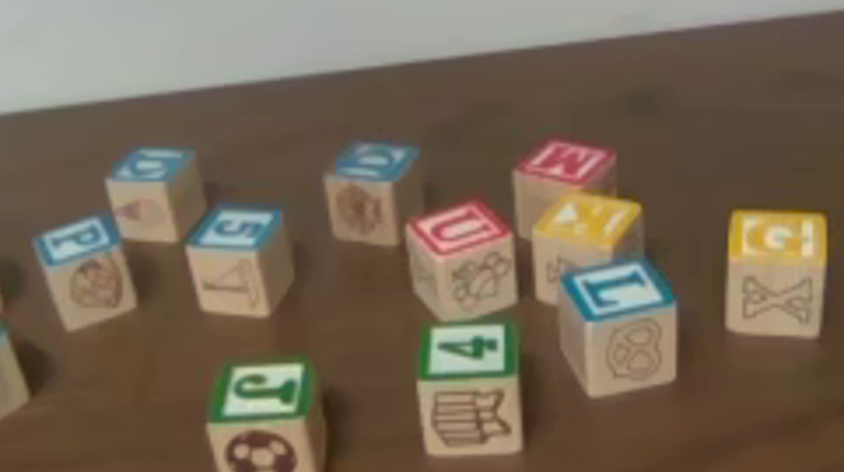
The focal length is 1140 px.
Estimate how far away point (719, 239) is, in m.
0.430
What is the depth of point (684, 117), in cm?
52.2
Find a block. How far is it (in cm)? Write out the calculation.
Position in the image: (239, 246)
Edge pixels: (239, 208), (239, 312)
Size in pixels = 312 - 208 = 104 px
Physical size ≈ 4.0 cm
Depth = focal length · physical size / size in pixels = 1140 · 4.0 / 104 = 43.8 cm
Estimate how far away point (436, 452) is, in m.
0.353
